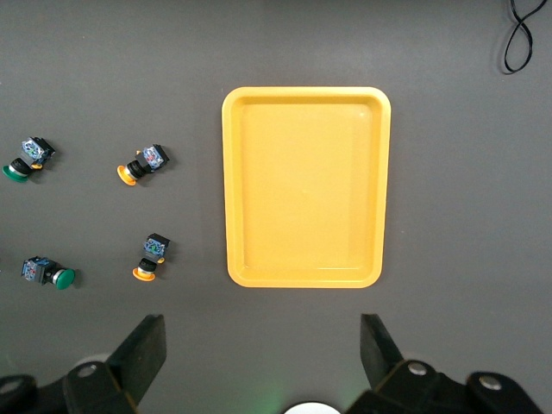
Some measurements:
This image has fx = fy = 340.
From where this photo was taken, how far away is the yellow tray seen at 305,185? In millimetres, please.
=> 572 millimetres
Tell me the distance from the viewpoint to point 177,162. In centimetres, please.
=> 58 centimetres
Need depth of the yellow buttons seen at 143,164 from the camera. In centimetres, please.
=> 55 centimetres
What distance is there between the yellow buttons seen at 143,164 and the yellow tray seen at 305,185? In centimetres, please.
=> 27 centimetres
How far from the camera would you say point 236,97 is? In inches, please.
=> 21 inches
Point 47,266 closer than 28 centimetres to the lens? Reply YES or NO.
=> NO
